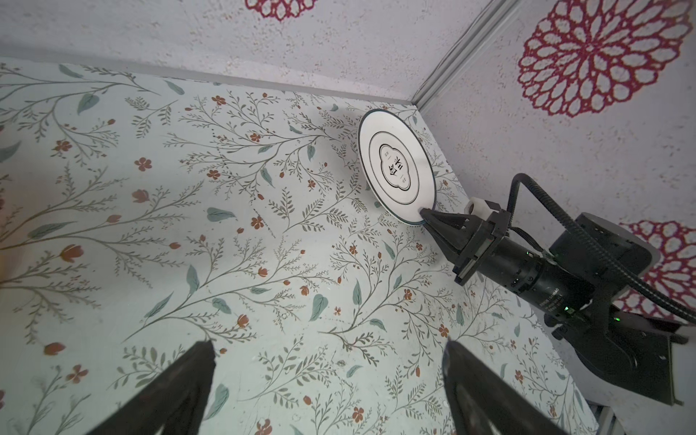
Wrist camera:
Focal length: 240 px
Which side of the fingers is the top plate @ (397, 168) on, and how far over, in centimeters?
11.7 cm to the right
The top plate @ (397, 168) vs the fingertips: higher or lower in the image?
higher
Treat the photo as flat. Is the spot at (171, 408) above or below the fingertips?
below
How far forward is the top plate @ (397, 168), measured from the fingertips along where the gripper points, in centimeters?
31.6 cm
